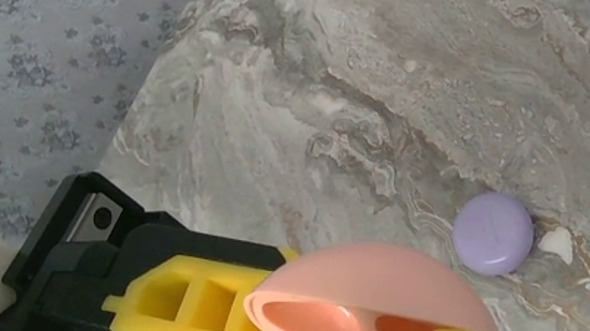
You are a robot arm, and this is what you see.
(1) If you covered the left half of this photo with your hand, would most of the purple disc still be visible?
Solution: Yes.
(2) Which side edge of the frame is the purple disc farthest from: right or left?
Solution: Left.
